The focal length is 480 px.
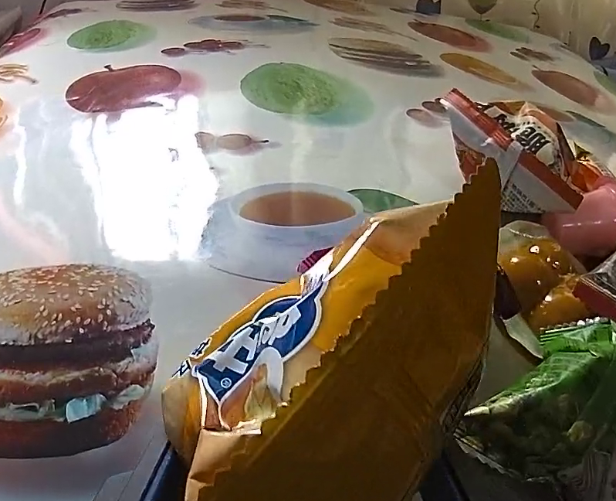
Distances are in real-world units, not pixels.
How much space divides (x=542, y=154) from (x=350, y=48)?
0.259 metres

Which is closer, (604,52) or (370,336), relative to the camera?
(370,336)

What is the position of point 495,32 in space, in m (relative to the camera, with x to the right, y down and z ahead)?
(0.248, -0.298, 0.553)

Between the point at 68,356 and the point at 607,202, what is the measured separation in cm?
24.2

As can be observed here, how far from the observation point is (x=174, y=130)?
258 millimetres

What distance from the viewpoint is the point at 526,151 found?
19.5cm

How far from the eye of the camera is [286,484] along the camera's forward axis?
68mm

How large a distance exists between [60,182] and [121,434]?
14.1 centimetres

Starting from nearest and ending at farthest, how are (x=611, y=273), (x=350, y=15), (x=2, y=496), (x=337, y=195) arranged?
(x=2, y=496) → (x=611, y=273) → (x=337, y=195) → (x=350, y=15)

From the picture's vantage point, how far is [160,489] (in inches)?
3.18

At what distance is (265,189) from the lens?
0.224 m

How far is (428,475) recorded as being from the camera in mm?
93

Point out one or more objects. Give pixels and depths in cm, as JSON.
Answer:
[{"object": "yellow chip bag", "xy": [348, 378], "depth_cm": 7.0}]

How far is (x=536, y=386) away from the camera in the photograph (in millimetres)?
124

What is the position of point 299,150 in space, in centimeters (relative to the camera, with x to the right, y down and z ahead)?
(-0.5, -5.4, 25.5)

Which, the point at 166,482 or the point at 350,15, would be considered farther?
the point at 350,15

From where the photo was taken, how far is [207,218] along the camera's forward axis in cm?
20.4

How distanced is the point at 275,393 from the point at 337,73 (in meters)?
0.314
